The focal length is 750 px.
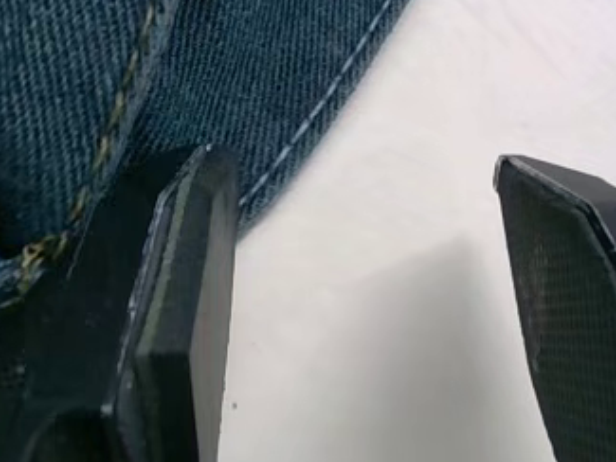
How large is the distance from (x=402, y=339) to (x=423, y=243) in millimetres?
15

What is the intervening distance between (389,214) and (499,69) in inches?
1.36

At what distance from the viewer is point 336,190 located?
10.8cm

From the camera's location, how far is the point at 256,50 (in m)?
0.105

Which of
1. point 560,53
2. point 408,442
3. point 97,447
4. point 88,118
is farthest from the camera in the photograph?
point 560,53

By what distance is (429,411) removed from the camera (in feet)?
0.337

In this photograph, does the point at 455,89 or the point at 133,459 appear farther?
the point at 455,89

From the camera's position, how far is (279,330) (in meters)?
0.100

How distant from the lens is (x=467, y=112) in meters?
0.118

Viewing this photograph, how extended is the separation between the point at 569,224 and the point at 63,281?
4.8 cm

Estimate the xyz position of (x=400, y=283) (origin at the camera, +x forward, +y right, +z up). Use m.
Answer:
(0.107, 0.013, -0.007)

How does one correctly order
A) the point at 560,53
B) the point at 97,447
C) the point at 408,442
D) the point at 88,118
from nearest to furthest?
the point at 97,447
the point at 88,118
the point at 408,442
the point at 560,53

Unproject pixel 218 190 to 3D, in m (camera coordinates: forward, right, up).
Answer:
(0.079, -0.009, 0.004)

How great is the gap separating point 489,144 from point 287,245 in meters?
0.038

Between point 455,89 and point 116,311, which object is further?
point 455,89

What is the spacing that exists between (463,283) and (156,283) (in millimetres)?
58

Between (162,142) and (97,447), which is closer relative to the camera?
(97,447)

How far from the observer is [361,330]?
0.338 feet

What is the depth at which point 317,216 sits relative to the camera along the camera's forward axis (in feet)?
0.348

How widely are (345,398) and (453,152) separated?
4.1 cm

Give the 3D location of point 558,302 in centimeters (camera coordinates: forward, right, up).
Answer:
(7.8, 2.6, -0.7)

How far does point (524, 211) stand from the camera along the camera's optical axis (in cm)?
8.9

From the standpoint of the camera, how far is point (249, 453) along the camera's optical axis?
94 millimetres
